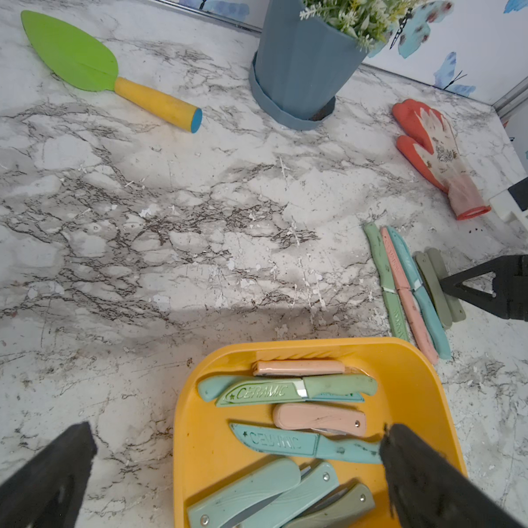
The gap from the gripper tips to the pink knife at 402,284 is around 14.2 in.
Relative to the jaws, the side-to-side position of the green knife at 261,389 is 1.0 in to the right.
The distance between the lens and the green knife at 261,389 is 10.2 in.
